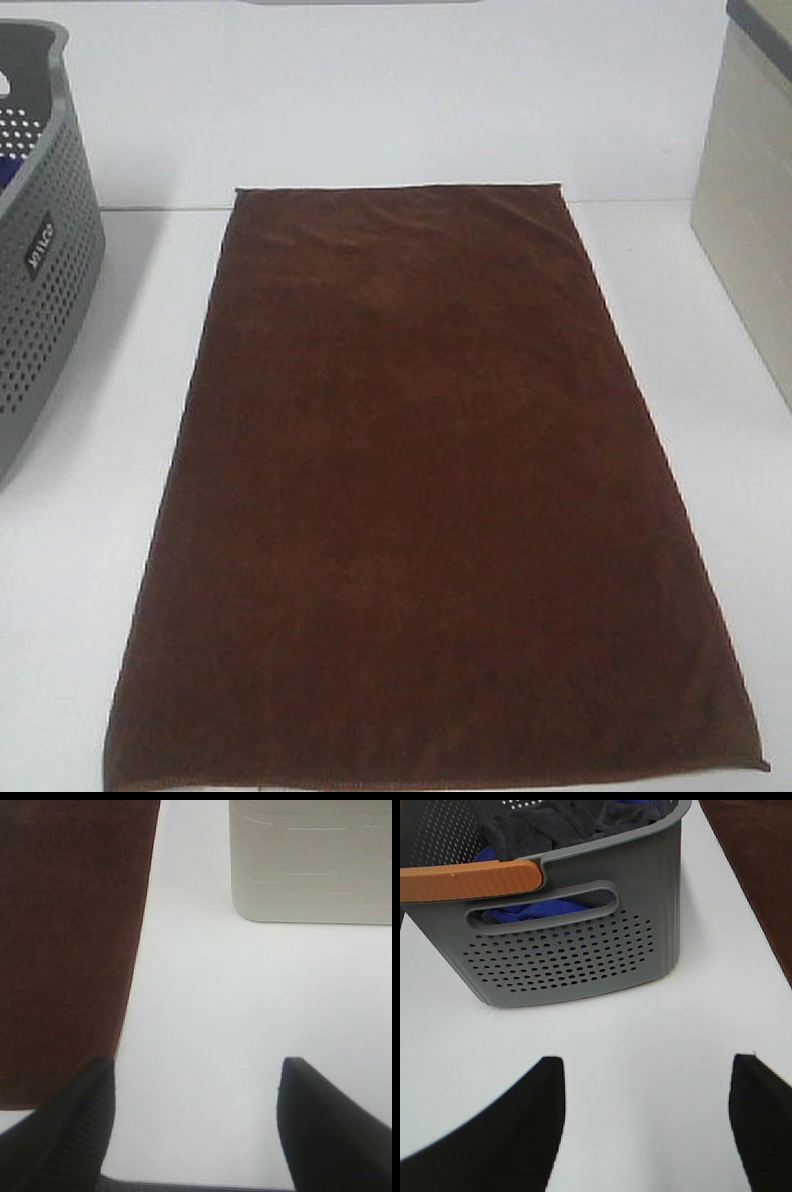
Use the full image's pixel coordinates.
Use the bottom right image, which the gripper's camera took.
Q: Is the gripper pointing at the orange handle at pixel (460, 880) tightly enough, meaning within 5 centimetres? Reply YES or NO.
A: NO
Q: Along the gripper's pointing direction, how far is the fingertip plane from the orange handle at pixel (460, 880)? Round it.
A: about 18 centimetres
